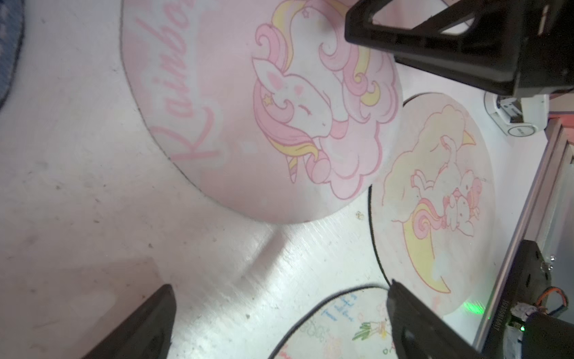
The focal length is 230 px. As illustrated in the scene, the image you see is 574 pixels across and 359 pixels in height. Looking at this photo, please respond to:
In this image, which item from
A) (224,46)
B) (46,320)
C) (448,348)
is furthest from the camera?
(224,46)

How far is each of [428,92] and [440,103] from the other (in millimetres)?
16

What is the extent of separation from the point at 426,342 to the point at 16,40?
0.17 metres

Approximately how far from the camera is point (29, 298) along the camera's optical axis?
84 mm

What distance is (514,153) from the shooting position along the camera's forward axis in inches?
11.02

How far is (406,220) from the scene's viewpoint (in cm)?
18.3

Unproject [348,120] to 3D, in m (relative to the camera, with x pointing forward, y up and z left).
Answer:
(0.159, 0.038, -0.042)

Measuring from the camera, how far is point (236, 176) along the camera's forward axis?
0.399 ft

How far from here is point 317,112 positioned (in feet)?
0.48

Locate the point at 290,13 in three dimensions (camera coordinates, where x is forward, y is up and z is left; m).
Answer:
(0.138, 0.097, -0.002)

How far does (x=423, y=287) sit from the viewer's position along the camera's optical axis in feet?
0.63

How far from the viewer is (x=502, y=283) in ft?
0.85

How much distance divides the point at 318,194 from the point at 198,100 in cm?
8.6

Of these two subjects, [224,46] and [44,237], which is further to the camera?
[224,46]

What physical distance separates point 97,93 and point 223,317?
0.373 feet

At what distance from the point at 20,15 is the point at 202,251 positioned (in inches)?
4.50

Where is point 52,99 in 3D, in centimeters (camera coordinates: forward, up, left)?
(8.6, 3.0, 9.4)

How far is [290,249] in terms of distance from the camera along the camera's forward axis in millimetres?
137

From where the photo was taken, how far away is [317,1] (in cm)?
14.8

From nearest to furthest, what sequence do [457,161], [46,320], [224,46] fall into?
[46,320] < [224,46] < [457,161]

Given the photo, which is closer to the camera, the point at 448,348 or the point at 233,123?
the point at 448,348

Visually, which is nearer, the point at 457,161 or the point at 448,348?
the point at 448,348

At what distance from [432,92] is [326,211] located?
14.7cm
